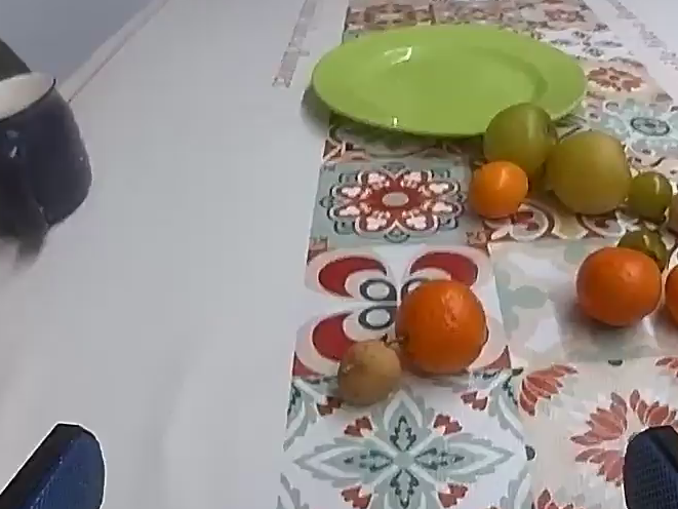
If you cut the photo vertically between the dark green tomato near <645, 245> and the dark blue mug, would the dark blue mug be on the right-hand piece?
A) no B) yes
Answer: A
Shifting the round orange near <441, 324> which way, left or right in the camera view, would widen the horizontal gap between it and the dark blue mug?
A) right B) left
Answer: A
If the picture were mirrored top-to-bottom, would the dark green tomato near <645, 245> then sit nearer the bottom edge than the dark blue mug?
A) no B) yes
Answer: A
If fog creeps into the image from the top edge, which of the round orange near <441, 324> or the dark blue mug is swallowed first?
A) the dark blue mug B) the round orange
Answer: A
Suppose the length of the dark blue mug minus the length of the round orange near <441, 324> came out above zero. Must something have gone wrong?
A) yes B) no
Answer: B
